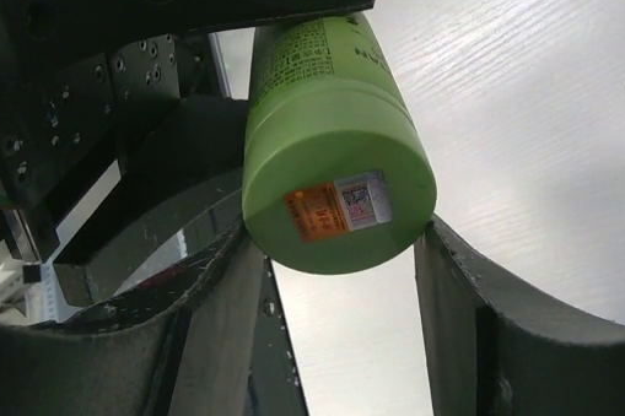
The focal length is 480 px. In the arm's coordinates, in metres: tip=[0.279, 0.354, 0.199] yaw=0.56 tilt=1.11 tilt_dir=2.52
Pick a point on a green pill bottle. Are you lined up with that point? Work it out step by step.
Green pill bottle: pixel (338, 188)
Spot straight below the gripper: (526, 213)
Gap right in the image ≈ 0.021 m, after correcting for the viewing angle (in raw pixels, the point is left of the landing spot)
Gap up in the image ≈ 0.008 m
Image right, in the arm's axes = (cos(yaw), sin(yaw)) = (cos(0.56), sin(0.56)) = (0.847, 0.531)
Image up, in the arm's axes = (-sin(yaw), cos(yaw)) = (-0.531, 0.847)
Move = gap right * image right + gap up * image up = 0.021 * (0.847, 0.531) + 0.008 * (-0.531, 0.847) = (0.014, 0.018) m
Goal = tip + move = (0.279, 0.354) + (0.014, 0.018) = (0.293, 0.372) m
Distance to move = sqrt(0.014^2 + 0.018^2) = 0.023 m
Lined up (within 0.02 m)? 0.023 >= 0.02, so no
